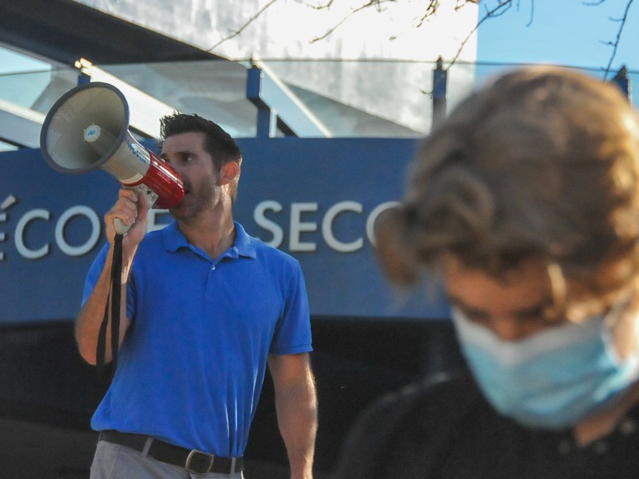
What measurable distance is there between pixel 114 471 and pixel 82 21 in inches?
642

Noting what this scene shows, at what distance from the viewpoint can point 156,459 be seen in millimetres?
6261

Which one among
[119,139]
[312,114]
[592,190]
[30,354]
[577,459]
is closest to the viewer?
[592,190]

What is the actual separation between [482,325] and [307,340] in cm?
442

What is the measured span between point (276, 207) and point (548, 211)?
11.6m

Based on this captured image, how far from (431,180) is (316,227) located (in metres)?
11.3

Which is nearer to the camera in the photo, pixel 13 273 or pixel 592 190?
pixel 592 190

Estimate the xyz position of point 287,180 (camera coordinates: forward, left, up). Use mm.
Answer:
(13830, 219, 400)

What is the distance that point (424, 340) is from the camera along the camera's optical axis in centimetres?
1468

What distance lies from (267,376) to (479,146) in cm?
1342

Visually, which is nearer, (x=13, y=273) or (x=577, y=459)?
(x=577, y=459)

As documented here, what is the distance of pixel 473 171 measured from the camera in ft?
7.15

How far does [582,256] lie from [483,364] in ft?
1.50

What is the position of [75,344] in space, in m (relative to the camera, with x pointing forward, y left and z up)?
(16.89, 2.03, -0.87)

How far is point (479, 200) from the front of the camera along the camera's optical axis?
7.03 ft

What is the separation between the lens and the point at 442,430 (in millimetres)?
2767

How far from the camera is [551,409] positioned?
2.62 m

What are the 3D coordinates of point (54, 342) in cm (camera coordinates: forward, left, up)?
(1672, 218, -85)

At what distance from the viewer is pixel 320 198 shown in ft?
44.7

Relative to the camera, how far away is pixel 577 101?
7.19 ft

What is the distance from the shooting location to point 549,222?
212 cm

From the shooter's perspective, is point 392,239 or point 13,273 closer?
point 392,239

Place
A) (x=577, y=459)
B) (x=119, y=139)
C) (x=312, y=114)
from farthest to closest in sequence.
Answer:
(x=312, y=114) > (x=119, y=139) > (x=577, y=459)
